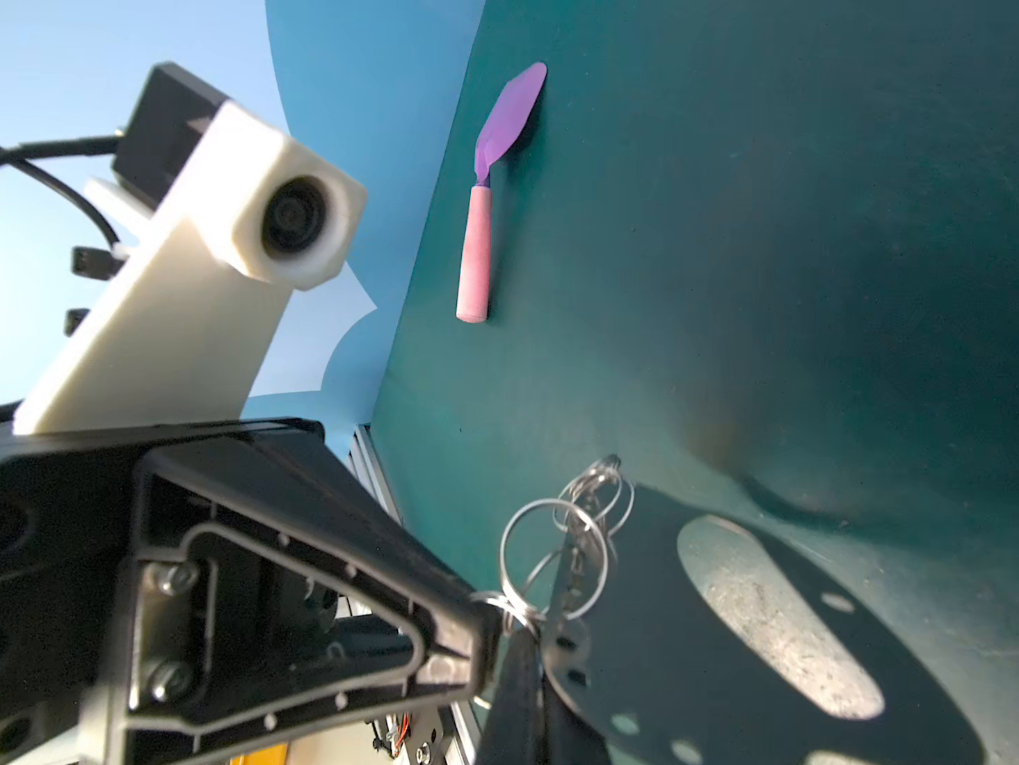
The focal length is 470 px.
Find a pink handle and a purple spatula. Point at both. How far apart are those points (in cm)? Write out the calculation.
Pink handle: pixel (476, 265), depth ≈ 38.1 cm
Purple spatula: pixel (503, 126), depth ≈ 38.5 cm
Offset in the image plane ≈ 10.9 cm
Depth offset = 38.5 - 38.1 = 0.4 cm
Total distance = sqrt(offset in the image plane^2 + depth offset^2) = sqrt(10.9^2 + 0.4^2) = 10.9 cm
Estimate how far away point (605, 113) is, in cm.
30.4
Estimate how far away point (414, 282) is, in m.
0.561
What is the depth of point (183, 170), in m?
0.108
